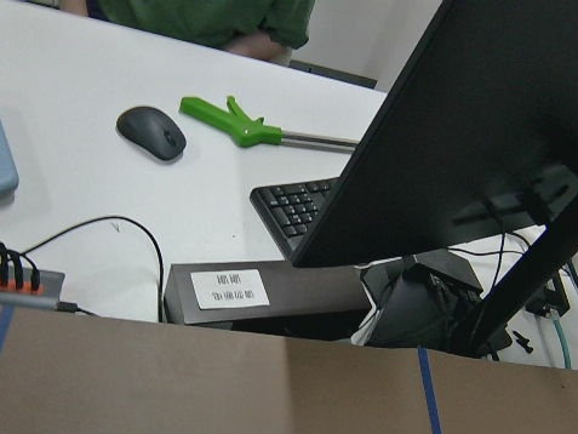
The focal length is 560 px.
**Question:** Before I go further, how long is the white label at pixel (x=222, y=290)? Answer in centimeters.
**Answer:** It measures roughly 7.6 centimeters.

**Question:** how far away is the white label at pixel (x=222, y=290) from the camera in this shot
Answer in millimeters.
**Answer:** That's 607 millimeters.

